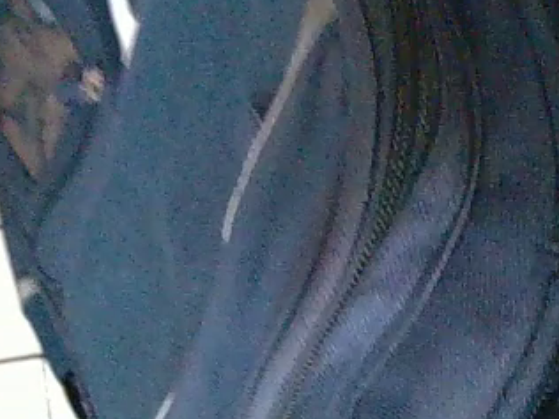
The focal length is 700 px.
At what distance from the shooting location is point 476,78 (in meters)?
0.14

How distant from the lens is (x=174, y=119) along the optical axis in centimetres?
24.5

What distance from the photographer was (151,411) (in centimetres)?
27.5

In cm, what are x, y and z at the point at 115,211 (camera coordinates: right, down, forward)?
(-6.3, 0.1, 28.4)

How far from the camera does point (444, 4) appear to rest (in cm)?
14.0

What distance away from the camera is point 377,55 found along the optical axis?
0.439 feet

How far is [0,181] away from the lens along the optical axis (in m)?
0.41

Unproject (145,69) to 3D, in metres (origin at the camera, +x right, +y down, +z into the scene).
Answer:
(-0.045, -0.047, 0.255)

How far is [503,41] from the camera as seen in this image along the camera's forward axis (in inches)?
5.42

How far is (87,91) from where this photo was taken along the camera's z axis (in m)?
0.33

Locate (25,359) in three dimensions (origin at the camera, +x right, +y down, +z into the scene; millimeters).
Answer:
(-181, 109, 517)

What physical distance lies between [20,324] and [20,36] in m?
0.22

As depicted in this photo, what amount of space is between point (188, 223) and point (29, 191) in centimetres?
17.3

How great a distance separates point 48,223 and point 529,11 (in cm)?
27.9

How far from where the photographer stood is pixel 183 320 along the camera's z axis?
9.89 inches
